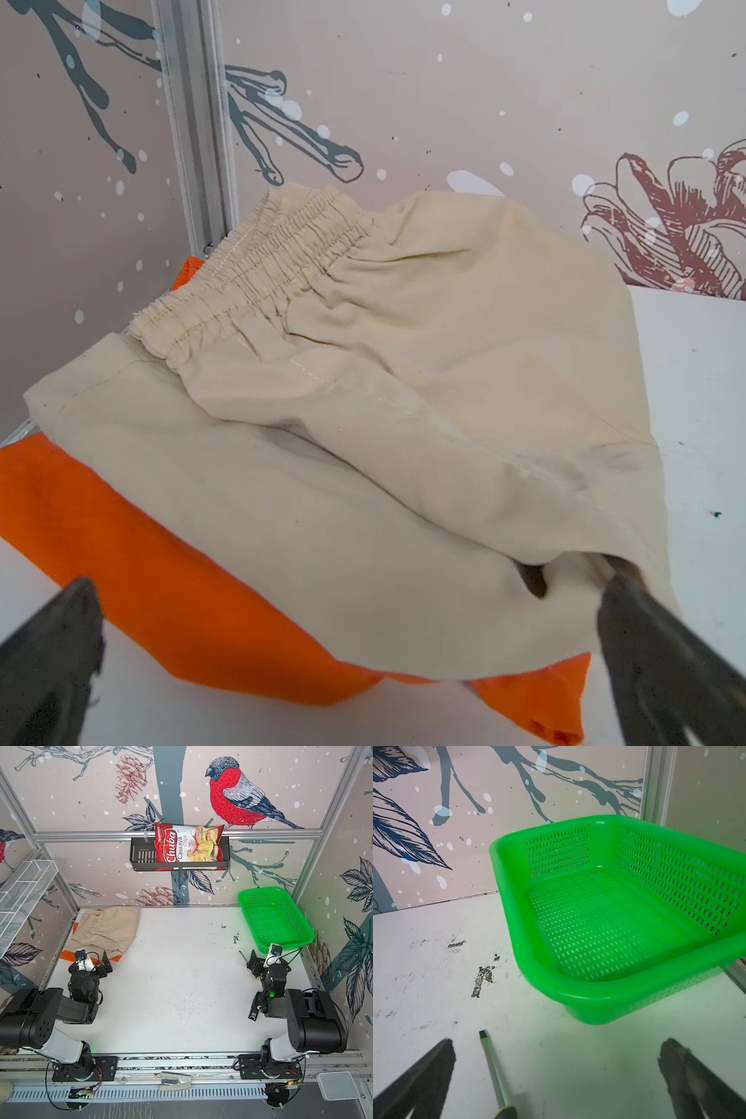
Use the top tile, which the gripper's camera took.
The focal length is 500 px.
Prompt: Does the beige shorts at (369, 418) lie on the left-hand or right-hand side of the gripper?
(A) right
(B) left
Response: A

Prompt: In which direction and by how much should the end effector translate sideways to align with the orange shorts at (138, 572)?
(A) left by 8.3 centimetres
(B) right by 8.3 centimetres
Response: A

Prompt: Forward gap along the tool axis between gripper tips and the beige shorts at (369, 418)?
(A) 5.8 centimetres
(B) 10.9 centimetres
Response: B

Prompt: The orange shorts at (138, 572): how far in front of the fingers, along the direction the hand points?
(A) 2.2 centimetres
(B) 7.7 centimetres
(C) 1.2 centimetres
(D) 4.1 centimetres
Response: B

